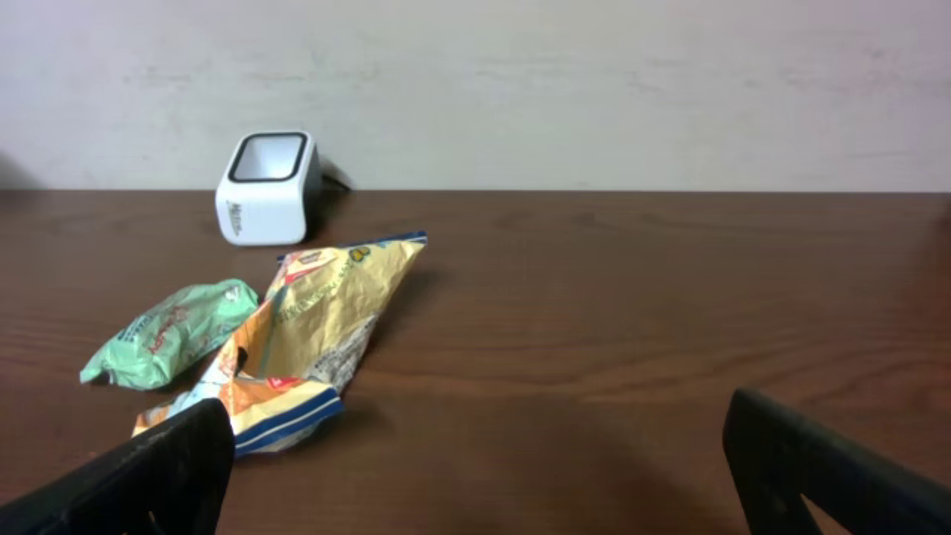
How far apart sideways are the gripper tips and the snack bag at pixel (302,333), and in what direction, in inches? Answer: Left by 4.6 in.
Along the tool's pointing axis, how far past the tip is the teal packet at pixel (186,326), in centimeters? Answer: 21.6 cm.
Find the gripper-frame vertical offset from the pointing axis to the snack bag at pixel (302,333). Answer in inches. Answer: Down by 4.2 in.
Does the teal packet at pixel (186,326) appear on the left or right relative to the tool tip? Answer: Left.
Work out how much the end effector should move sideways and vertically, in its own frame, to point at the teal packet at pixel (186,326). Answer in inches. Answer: Left by 8.0 in; down by 4.3 in.
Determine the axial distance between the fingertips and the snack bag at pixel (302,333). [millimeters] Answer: 208 mm.
